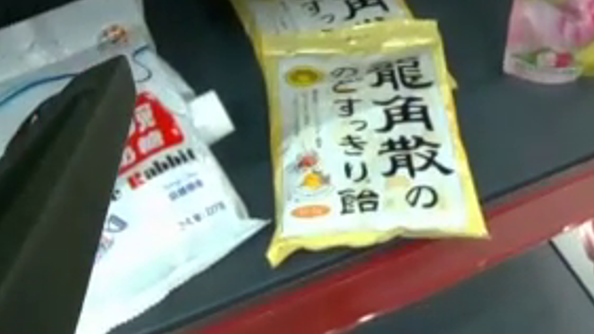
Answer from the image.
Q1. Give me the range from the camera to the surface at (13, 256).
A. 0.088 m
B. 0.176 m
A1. A

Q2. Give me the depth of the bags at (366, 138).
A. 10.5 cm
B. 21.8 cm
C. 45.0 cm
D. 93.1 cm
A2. C

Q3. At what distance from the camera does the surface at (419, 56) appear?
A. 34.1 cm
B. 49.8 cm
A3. B

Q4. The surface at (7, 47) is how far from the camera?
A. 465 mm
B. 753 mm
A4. A

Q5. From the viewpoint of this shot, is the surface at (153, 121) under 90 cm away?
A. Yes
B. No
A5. A

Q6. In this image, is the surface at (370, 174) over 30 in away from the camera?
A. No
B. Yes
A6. A

